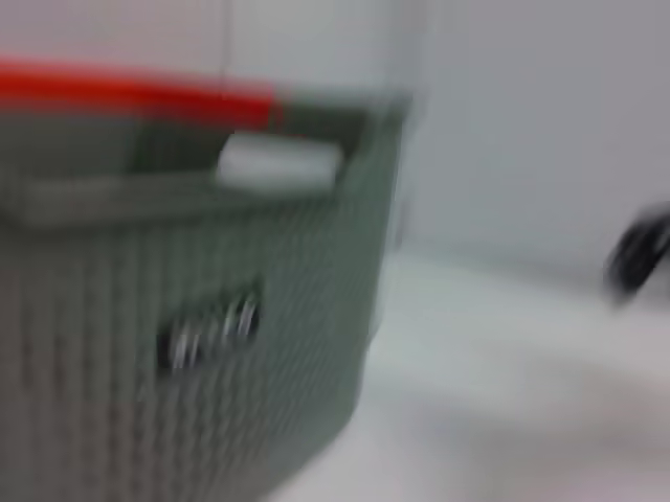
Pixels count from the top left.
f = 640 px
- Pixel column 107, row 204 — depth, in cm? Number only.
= 19.9
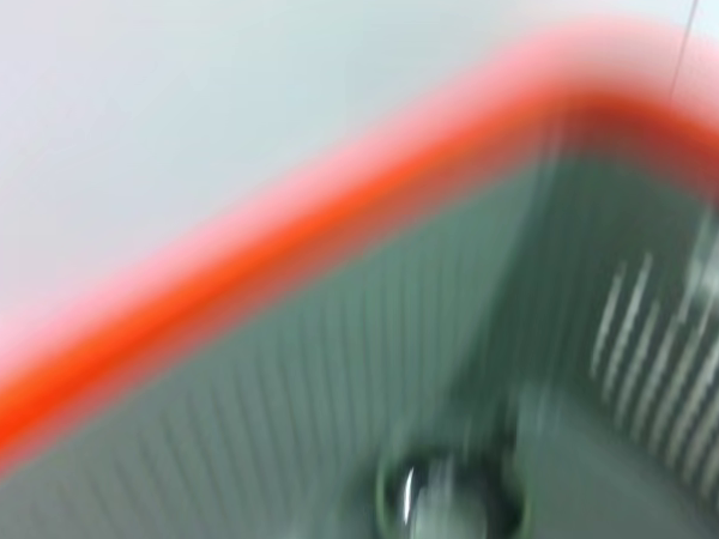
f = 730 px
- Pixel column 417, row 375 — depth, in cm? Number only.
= 36.9
